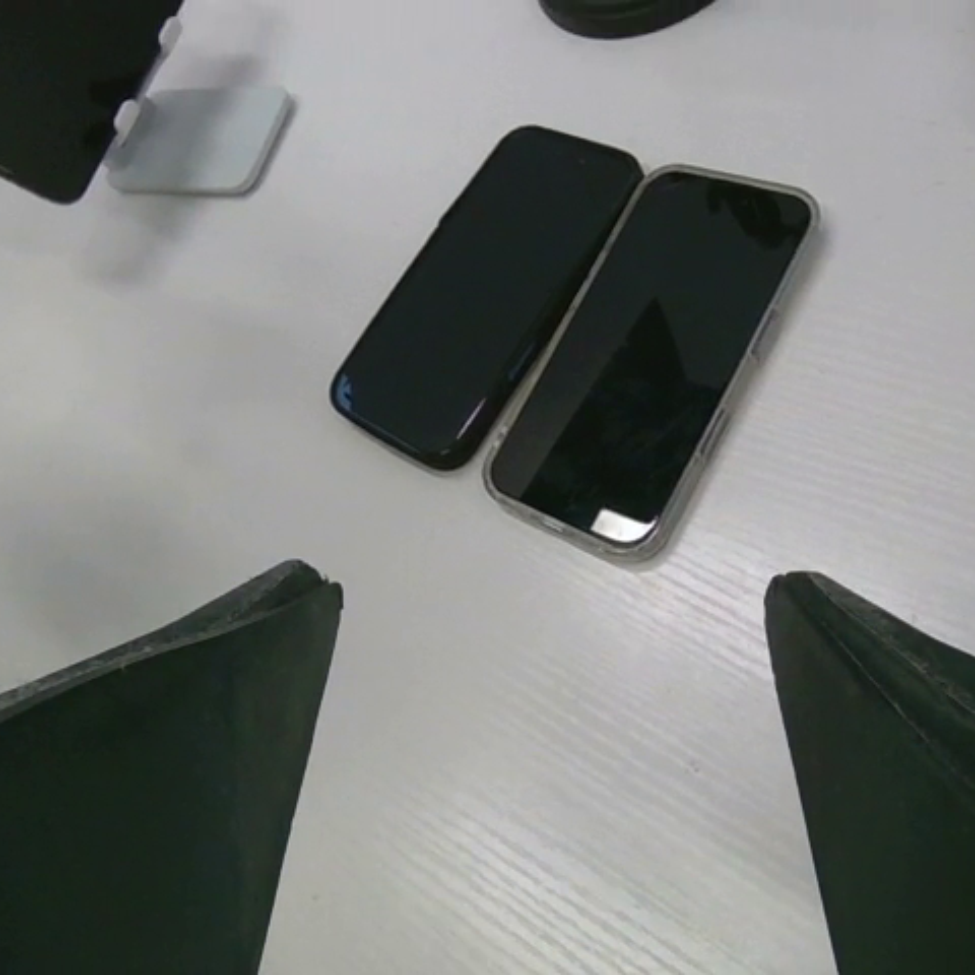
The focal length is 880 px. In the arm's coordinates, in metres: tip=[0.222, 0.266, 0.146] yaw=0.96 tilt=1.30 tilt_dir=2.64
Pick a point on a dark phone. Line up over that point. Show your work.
Dark phone: pixel (45, 66)
Where the gripper would land: (715, 715)
Gap right in the picture ≈ -0.276 m
Gap up in the picture ≈ 0.293 m
Picture right, in the arm's axes = (cos(yaw), sin(yaw)) = (cos(0.96), sin(0.96)) = (0.574, 0.819)
Picture up, in the arm's axes = (-sin(yaw), cos(yaw)) = (-0.819, 0.574)
Move = gap right · picture right + gap up · picture up = -0.276 · (0.574, 0.819) + 0.293 · (-0.819, 0.574) = (-0.398, -0.058) m
Target = tip + move = (0.222, 0.266) + (-0.398, -0.058) = (-0.176, 0.208) m
Length of the move = √((-0.398)² + (-0.058)²) = 0.402 m
Lined up already (within 0.02 m)? 0.402 ≥ 0.02, so no
